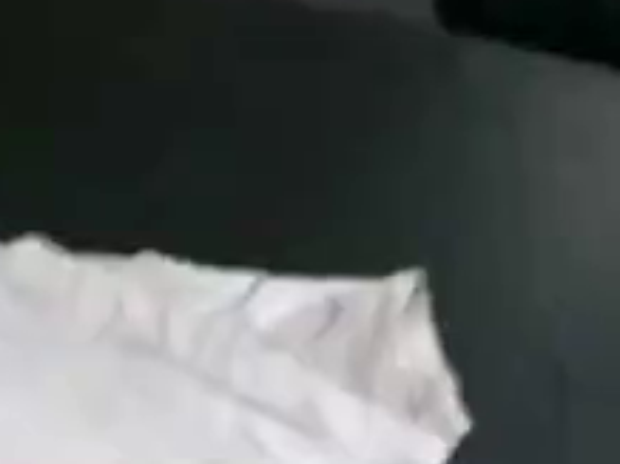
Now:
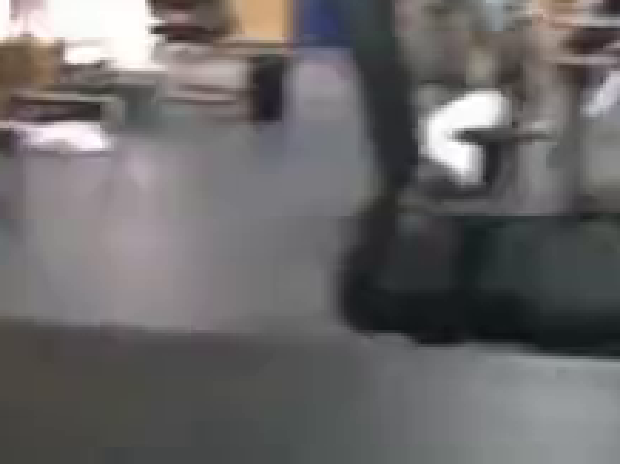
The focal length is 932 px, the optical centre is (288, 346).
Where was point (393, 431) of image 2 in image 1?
[479, 144]
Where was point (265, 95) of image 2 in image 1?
out of view
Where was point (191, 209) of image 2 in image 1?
out of view
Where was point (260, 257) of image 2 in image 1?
out of view
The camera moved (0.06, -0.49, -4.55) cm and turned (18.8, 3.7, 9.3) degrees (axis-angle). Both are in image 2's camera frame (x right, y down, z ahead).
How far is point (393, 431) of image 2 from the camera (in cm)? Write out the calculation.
Same point in image 1: (479, 144)
Lens distortion: small
Without the rotation = (479, 144) rotated by (-18.8, -3.7, -9.3) degrees = (404, 430)
Parallax in x = 404 - 393 = 11 px
Pixels from centre = 404 - 288 = 116 px
Depth = (focal length * move right - pixels from centre * move ahead) / parallax = (932 * 0.06 - 116 * (-4.55)) / 11 = (55.92 - (-527.8)) / 11 = 583.72 / 11 = 53.1 cm
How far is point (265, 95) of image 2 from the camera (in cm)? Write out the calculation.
Same point in image 1: out of view, so can't triangulate
Depth ≈ 556.6 cm
